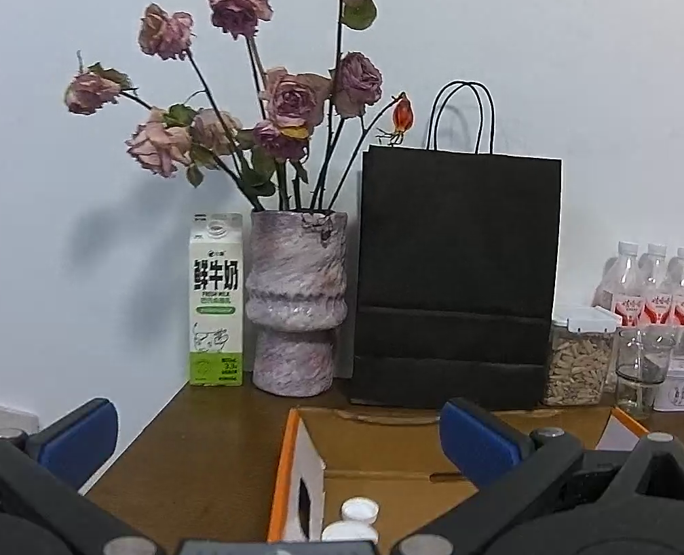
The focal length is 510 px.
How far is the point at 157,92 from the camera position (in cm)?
71.5

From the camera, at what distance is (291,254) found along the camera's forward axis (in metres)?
0.616

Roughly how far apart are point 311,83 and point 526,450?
48.3 cm

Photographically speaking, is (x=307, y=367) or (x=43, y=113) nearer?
(x=307, y=367)

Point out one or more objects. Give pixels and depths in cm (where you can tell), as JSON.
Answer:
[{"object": "milk carton", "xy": [216, 302], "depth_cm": 65.7}, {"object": "black paper bag", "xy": [457, 278], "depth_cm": 62.7}, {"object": "glass jar", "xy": [640, 373]}]

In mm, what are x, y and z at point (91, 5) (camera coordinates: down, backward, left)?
(-467, -695, 411)

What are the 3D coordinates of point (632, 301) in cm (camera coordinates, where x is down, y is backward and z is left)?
(3.5, -67.5, -44.1)

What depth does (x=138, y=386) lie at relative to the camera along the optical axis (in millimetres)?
788

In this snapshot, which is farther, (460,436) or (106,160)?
(106,160)

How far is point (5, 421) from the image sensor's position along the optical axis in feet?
2.663

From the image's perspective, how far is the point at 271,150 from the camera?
0.531m

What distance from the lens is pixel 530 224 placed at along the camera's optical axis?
605 mm

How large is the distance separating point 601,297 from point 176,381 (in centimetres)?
69.0

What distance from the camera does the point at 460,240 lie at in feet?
2.040

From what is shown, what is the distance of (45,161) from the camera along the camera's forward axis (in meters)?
0.740

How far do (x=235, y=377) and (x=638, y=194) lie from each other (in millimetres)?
676

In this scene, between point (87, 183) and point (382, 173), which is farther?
point (87, 183)

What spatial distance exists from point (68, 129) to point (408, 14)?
22.68 inches
